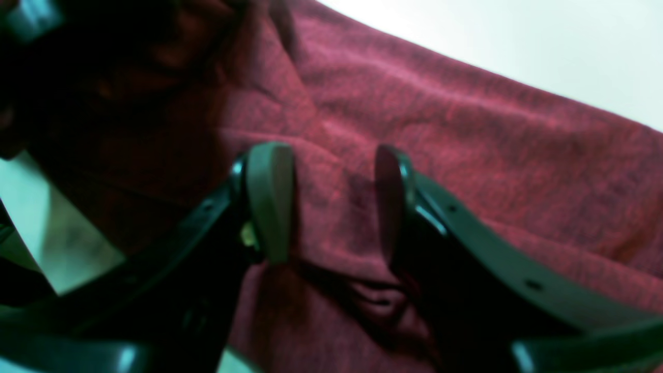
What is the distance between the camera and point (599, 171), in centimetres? 11.0 centimeters
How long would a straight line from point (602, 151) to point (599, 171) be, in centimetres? 0.9 centimeters
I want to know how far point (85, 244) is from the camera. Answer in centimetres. 15.0 centimeters
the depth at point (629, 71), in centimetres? 12.3 centimeters
